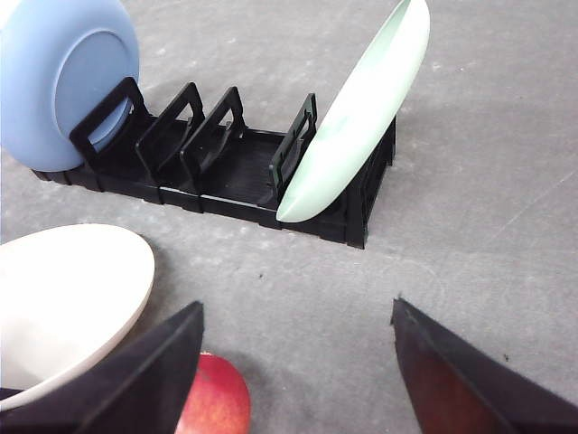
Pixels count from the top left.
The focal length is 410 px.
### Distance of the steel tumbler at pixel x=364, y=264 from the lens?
steel tumbler not found

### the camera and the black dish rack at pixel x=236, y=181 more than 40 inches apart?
no

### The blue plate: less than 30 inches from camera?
yes

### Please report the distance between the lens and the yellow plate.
can't see any yellow plate

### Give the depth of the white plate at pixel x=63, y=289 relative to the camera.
14.9 inches

